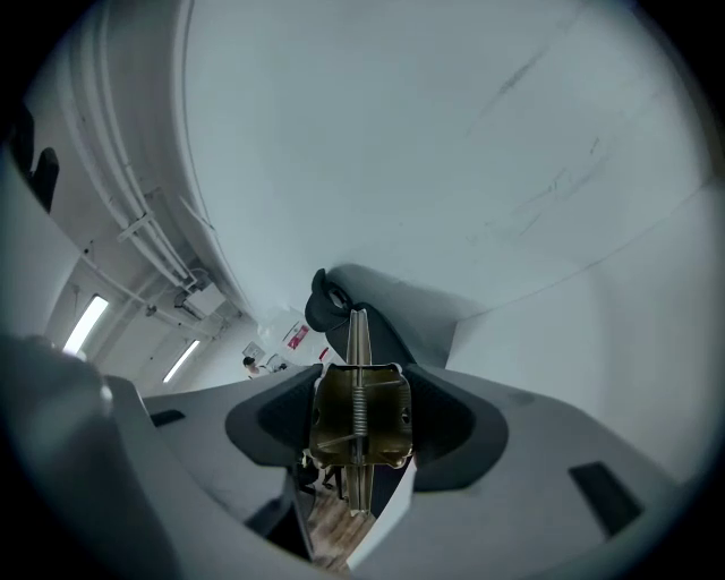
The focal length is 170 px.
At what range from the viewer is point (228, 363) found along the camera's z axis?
13.028ft

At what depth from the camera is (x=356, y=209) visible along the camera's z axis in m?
0.361

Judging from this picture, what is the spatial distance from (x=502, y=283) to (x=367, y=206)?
322 millimetres

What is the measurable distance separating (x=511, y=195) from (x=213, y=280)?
13.476 ft

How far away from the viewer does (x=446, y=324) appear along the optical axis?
466mm

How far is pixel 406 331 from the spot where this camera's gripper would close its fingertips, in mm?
535

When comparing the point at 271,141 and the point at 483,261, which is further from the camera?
the point at 271,141

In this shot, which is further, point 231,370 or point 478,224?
point 231,370

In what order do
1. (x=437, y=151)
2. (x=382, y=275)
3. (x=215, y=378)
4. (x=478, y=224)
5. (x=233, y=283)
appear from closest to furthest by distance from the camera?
(x=437, y=151) → (x=478, y=224) → (x=382, y=275) → (x=233, y=283) → (x=215, y=378)

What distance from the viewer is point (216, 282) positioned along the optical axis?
294.5 cm

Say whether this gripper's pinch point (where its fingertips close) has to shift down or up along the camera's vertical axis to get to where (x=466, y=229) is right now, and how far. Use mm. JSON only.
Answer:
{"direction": "up", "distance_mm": 152}

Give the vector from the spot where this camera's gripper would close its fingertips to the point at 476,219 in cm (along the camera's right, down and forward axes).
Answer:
(19.8, -16.4, 14.0)

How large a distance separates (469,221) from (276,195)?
51.5 cm

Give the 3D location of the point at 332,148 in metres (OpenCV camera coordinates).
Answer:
(-0.059, -0.270, 0.284)

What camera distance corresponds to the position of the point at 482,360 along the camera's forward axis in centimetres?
28.0

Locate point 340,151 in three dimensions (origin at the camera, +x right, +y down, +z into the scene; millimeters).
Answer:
(-42, -260, 281)

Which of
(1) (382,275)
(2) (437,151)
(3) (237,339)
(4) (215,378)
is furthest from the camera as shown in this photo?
(3) (237,339)

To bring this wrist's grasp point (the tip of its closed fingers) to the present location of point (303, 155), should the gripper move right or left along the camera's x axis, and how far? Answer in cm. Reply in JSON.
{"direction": "left", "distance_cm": 12.8}

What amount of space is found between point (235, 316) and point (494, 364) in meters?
6.076

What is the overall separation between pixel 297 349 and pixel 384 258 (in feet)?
3.185

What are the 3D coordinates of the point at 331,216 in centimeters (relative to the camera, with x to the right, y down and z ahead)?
(-7.9, -17.4, 41.5)

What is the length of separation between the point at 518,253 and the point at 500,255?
1.30 inches

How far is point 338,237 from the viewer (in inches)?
17.89

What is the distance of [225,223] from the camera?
838 millimetres

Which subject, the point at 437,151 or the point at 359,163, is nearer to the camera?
the point at 437,151

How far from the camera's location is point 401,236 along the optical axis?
0.352 meters

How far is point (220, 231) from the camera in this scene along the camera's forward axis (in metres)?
0.984
